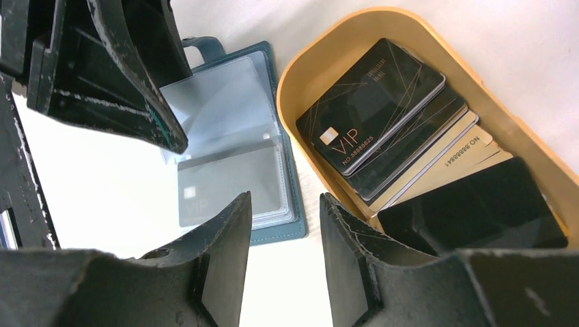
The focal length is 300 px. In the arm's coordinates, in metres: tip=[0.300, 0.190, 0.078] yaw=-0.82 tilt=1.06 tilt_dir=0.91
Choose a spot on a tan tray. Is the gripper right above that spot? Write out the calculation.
Tan tray: at (326, 58)
Spot straight below the gripper: (312, 200)
Error right in the image ~ 0.017 m
Error up in the image ~ 0.095 m
Image right, in the arm's axes = (cos(yaw), sin(yaw)) = (cos(-0.82), sin(-0.82)) = (0.682, -0.731)
Image up, in the arm's axes = (-sin(yaw), cos(yaw)) = (0.731, 0.682)
Move = error right * image right + error up * image up = 0.017 * (0.682, -0.731) + 0.095 * (0.731, 0.682) = (0.081, 0.052) m
New position = tip + move = (0.300, 0.190) + (0.081, 0.052) = (0.381, 0.242) m
Distance to move = sqrt(0.081**2 + 0.052**2) = 0.096 m
Lined up (within 0.02 m)? 0.096 >= 0.02, so no
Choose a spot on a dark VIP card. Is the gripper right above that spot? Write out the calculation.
Dark VIP card: at (388, 84)
Spot straight below the gripper: (312, 200)
Error right in the image ~ 0.056 m
Error up in the image ~ 0.075 m
Image right, in the arm's axes = (cos(yaw), sin(yaw)) = (cos(-0.82), sin(-0.82)) = (0.682, -0.731)
Image up, in the arm's axes = (-sin(yaw), cos(yaw)) = (0.731, 0.682)
Move = error right * image right + error up * image up = 0.056 * (0.682, -0.731) + 0.075 * (0.731, 0.682) = (0.093, 0.010) m
New position = tip + move = (0.300, 0.190) + (0.093, 0.010) = (0.393, 0.200) m
Distance to move = sqrt(0.093**2 + 0.010**2) = 0.094 m
Lined up (within 0.02 m)? 0.094 >= 0.02, so no
